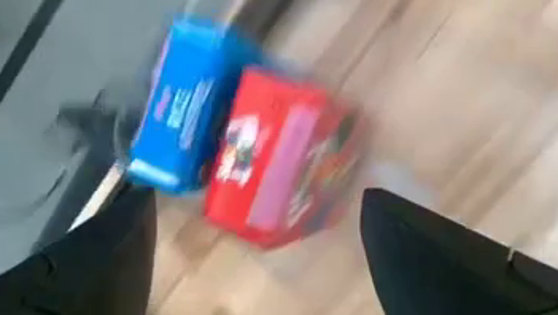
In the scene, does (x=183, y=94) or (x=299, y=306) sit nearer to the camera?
(x=183, y=94)

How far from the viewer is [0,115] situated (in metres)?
1.526

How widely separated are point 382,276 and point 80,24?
151.8 cm

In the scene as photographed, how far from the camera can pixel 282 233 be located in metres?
0.235

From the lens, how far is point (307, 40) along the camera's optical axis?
350 mm

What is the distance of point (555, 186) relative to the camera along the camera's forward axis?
1.001 feet

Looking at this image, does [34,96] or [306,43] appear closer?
[306,43]

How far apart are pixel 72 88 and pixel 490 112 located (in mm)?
1349

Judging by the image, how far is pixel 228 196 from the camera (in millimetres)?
226

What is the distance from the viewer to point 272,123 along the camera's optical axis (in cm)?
22.3

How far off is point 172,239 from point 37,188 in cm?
127.0

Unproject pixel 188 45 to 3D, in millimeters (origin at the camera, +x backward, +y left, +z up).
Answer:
(-232, 42, 52)

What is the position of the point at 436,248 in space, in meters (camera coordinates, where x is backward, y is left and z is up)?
(-0.081, -0.023, -0.014)

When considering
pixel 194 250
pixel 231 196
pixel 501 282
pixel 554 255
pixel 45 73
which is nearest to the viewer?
pixel 501 282

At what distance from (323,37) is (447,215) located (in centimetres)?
13.6

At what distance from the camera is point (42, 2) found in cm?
147.9

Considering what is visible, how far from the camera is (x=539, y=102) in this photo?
12.11 inches

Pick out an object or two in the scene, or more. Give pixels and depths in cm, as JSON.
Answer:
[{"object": "blue carton", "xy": [185, 107], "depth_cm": 23.1}, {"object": "red carton", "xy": [279, 166], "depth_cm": 22.3}]
